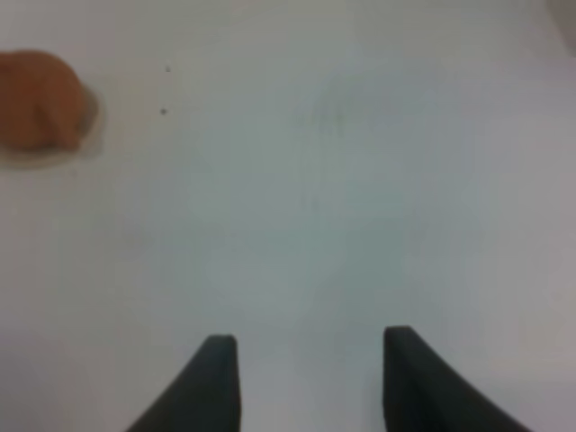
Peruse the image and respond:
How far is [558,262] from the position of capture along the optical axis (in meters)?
0.427

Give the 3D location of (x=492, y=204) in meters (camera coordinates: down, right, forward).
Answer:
(-0.010, 0.168, 0.459)

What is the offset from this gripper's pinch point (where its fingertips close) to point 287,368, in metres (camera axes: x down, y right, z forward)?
(0.075, -0.004, 0.260)

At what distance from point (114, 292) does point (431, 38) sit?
1.369 ft

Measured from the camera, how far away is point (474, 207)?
45.7cm

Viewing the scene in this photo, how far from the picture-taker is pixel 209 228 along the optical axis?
1.449 ft

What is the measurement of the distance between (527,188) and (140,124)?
34.5 centimetres

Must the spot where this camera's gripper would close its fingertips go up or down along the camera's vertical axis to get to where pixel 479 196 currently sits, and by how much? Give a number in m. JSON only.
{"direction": "up", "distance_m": 0.047}

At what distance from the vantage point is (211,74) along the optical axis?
1.792 feet

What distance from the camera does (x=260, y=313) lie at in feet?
1.316

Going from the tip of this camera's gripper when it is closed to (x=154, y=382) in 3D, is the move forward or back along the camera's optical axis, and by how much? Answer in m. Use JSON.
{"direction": "forward", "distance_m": 0.253}

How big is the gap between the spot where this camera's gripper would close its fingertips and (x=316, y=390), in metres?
0.267

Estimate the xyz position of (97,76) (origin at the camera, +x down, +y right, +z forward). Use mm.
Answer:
(-137, -188, 540)

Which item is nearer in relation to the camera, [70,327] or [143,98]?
[70,327]

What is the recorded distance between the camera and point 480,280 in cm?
41.7

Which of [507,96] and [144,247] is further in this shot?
[507,96]

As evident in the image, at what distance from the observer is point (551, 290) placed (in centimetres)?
41.2

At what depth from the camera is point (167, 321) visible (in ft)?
1.300

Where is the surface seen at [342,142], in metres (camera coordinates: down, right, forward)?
(-0.068, 0.048, 0.499)

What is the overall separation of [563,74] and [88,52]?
48.1cm

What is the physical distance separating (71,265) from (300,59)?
0.302 m

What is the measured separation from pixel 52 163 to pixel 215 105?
0.501 ft

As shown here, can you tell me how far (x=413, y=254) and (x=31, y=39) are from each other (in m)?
0.446

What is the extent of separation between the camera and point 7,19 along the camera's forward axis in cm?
59.3
